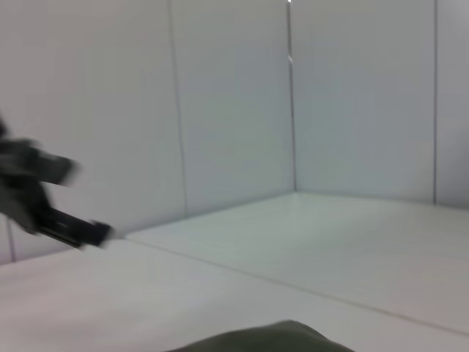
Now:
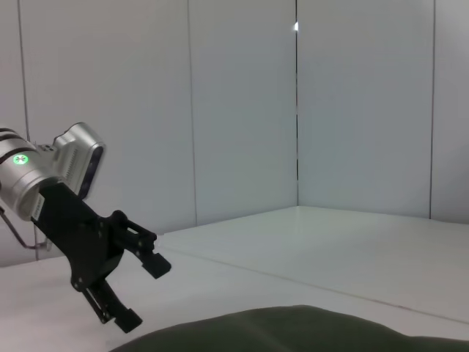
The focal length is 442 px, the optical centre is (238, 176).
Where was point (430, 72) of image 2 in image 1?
[432, 45]
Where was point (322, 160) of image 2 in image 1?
[318, 143]
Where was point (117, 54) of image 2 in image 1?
[90, 36]
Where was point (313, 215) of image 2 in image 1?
[310, 202]
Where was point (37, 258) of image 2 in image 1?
[13, 259]
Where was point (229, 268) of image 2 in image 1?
[214, 268]
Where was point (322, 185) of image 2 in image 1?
[320, 169]
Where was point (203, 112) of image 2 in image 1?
[189, 96]
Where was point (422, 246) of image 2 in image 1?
[425, 236]
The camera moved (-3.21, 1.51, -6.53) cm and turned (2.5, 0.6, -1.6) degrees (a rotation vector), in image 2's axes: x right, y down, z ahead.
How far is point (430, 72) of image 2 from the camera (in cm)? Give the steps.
Same point in image 1: (432, 45)
Lens distortion: small
With the camera's turn undone = (432, 45) rotated by (-2.5, -0.6, 1.6) degrees = (428, 72)
Shift in x = 428 − 430 = -2 px, too small to triangulate
Estimated depth ≈ 104.1 cm
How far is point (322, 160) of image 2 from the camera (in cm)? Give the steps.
Same point in image 1: (318, 143)
Lens distortion: small
With the camera's turn undone = (318, 143) rotated by (-2.5, -0.6, 1.6) degrees = (314, 165)
Shift in x = 314 − 322 = -8 px, too small to triangulate
Estimated depth ≈ 127.8 cm
